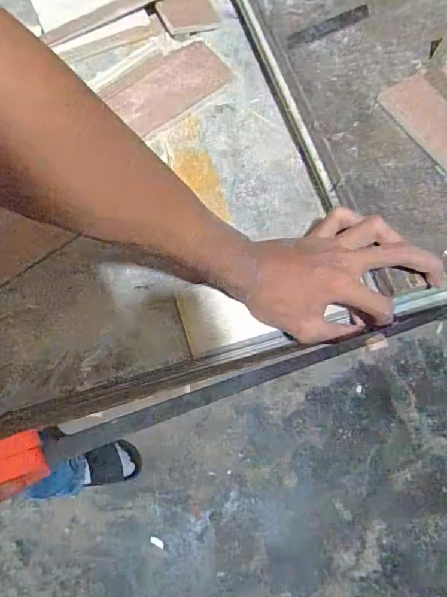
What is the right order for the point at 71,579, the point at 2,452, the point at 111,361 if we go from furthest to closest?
the point at 71,579, the point at 111,361, the point at 2,452

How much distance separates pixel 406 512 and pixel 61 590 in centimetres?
84.2

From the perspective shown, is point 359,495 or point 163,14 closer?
point 163,14

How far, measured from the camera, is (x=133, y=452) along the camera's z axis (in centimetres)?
106.7

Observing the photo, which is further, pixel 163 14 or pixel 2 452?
pixel 163 14

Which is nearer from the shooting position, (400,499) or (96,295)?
(96,295)

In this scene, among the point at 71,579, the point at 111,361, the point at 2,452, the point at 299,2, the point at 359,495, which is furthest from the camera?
the point at 359,495

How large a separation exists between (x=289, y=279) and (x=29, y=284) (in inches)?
9.55

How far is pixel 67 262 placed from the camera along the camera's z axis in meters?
0.42

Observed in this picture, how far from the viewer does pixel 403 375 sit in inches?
48.08

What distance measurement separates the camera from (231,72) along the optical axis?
50.2cm

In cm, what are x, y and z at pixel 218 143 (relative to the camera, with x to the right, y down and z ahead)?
(-0.7, -16.4, 47.9)

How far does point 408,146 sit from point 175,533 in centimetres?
100.1

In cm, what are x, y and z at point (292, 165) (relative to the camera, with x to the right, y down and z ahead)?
(7.0, -13.8, 47.4)

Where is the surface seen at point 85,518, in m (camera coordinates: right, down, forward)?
(-0.333, 0.528, 1.054)

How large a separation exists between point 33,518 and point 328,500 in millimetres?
708

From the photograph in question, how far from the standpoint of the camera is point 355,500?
111.9 cm

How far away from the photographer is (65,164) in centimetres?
19.9

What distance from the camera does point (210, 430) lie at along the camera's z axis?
1159mm

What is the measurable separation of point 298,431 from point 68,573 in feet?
2.11

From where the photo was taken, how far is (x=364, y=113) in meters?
0.44

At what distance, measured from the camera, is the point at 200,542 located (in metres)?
1.07
